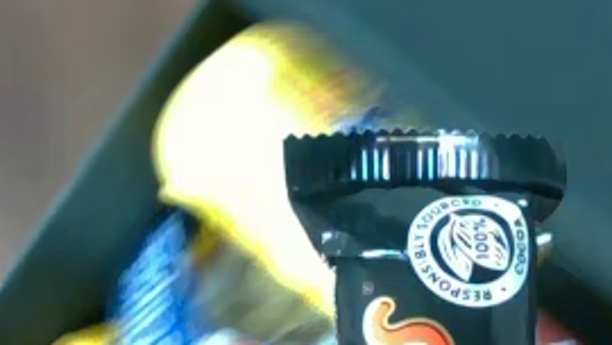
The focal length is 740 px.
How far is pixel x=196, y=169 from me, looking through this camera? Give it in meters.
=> 0.216 metres.
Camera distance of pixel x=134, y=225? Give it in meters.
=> 0.252 metres.
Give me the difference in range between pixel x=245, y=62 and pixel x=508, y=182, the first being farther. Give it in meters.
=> 0.135 metres.
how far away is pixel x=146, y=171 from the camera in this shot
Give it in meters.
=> 0.239 metres.
